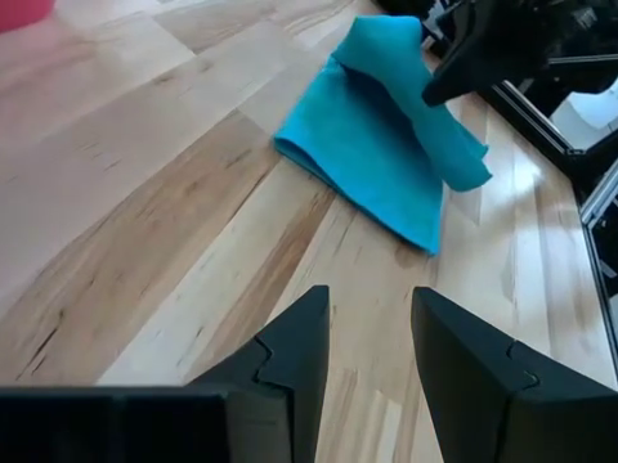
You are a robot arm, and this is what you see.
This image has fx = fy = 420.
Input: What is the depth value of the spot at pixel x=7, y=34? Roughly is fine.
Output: 220mm
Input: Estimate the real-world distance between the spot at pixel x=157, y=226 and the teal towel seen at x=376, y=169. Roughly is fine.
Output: 186mm
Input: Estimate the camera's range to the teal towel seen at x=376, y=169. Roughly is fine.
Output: 332mm
